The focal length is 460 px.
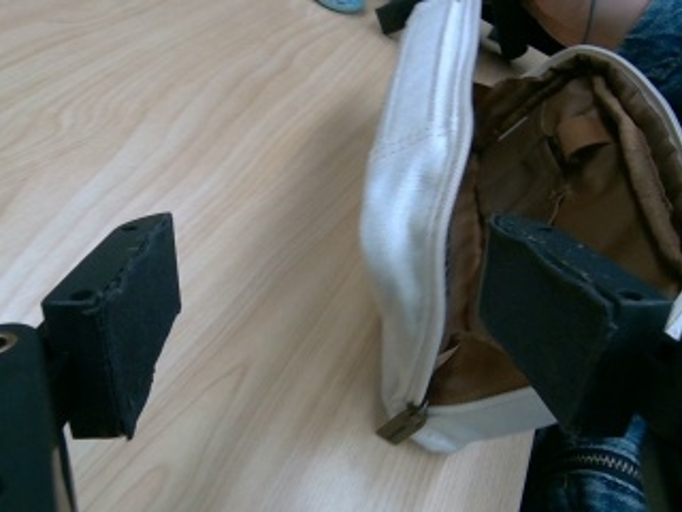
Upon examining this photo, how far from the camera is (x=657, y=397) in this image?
0.08 meters

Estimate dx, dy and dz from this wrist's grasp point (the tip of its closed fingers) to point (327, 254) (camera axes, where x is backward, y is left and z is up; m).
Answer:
(-0.133, 0.002, -0.004)

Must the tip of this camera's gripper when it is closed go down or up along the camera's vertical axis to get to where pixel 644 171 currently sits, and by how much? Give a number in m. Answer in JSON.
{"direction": "up", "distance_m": 0.027}

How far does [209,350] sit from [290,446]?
0.05m

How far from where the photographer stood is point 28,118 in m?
0.22

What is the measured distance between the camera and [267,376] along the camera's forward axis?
0.624 feet

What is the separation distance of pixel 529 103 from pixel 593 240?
120 mm

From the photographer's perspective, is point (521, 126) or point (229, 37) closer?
point (521, 126)

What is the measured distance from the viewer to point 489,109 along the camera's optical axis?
301mm

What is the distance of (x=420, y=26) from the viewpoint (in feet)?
0.64

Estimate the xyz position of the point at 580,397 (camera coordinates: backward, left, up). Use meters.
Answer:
(-0.080, -0.040, -0.024)

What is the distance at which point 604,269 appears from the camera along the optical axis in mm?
84

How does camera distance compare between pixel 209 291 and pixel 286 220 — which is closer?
pixel 209 291

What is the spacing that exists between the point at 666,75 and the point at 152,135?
0.36 m

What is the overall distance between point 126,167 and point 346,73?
7.65 inches

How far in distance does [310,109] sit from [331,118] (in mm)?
15

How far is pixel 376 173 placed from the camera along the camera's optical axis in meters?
0.15

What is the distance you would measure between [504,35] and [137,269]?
0.46 meters

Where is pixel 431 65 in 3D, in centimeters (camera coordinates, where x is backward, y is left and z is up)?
(-16.9, -3.2, 6.8)

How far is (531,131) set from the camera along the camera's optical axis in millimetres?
266

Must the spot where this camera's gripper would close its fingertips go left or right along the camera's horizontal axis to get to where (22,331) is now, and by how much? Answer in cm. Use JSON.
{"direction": "left", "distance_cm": 4.5}

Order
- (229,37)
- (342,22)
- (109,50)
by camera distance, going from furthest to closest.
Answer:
(342,22), (229,37), (109,50)

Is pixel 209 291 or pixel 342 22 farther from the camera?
pixel 342 22

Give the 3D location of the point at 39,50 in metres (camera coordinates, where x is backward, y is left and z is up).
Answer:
(-0.256, 0.178, 0.122)

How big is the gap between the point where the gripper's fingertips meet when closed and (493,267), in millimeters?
39

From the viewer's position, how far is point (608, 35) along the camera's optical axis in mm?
409

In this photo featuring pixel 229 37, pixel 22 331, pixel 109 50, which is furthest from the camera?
pixel 229 37
